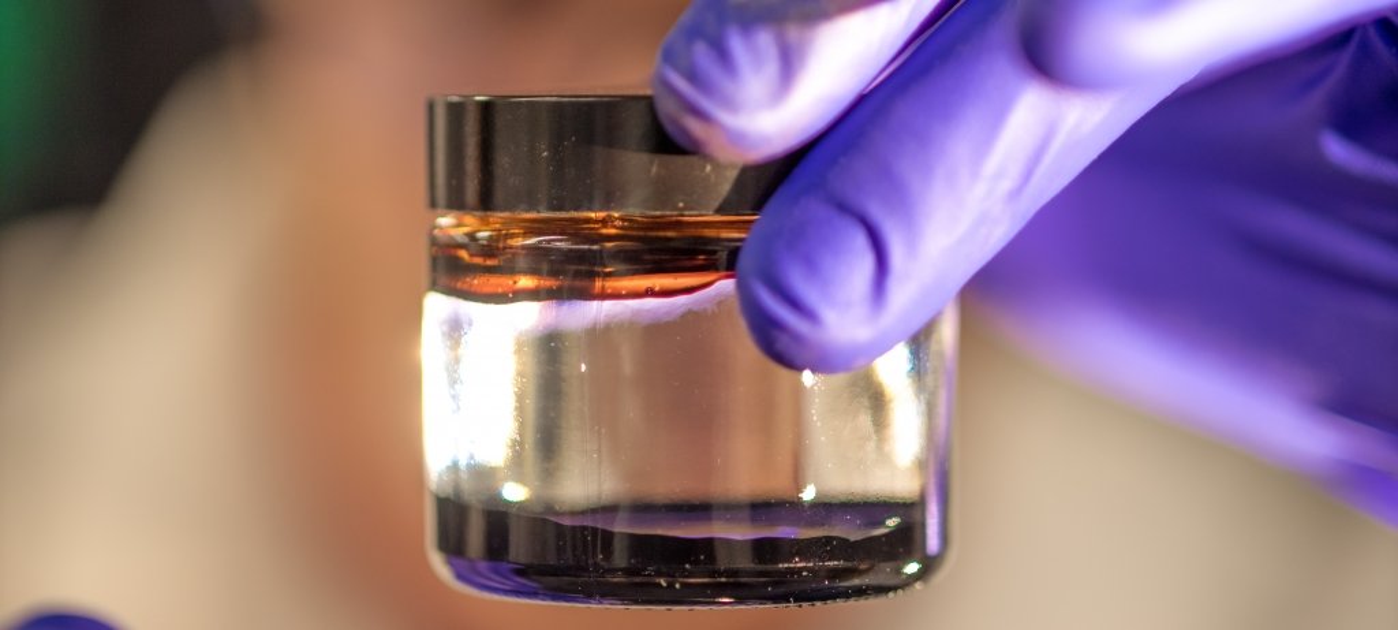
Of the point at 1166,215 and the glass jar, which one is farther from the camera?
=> The point at 1166,215, it's more distant.
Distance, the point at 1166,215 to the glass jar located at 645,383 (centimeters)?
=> About 10.1cm apart.
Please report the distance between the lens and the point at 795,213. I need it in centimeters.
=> Depth: 19.9cm.
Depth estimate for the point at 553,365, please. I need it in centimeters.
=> Around 21.3cm.
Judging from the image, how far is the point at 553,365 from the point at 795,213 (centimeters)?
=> Around 3.1cm.
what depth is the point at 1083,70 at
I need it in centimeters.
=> Estimated at 19.8cm.
